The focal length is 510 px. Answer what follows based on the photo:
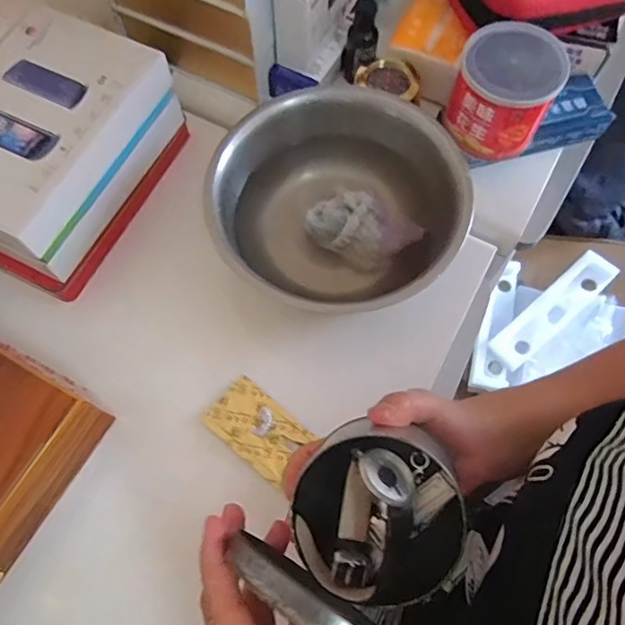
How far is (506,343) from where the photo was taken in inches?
45.60

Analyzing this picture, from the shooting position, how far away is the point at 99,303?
18.30 inches

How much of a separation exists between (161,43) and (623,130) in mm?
924

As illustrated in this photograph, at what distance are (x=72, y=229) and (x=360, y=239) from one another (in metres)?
0.23

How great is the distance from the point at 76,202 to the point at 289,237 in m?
0.17

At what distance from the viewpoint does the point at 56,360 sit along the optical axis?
16.90 inches

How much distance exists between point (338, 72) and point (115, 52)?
23.0 centimetres

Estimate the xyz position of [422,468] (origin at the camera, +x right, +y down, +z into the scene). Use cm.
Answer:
(6.1, 8.8, 27.9)

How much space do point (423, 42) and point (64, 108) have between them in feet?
1.08

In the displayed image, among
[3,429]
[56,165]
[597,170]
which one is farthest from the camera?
[597,170]

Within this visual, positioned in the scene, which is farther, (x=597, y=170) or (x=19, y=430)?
(x=597, y=170)

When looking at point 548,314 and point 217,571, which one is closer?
point 217,571

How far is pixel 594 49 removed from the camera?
19.70 inches

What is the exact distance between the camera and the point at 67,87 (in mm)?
417

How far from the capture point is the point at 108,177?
0.41 meters

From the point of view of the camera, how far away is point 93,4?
1.635 ft

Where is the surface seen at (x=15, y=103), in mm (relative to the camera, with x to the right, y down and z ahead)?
(-233, -161, 409)

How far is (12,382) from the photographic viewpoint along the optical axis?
1.166 feet

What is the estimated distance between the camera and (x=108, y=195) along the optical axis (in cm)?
42.0

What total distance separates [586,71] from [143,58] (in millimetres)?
413

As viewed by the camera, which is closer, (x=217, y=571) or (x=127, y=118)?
(x=217, y=571)

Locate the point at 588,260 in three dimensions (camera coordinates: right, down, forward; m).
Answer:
(0.617, -0.111, 1.162)

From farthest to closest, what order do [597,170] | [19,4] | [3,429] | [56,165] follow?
1. [597,170]
2. [19,4]
3. [56,165]
4. [3,429]
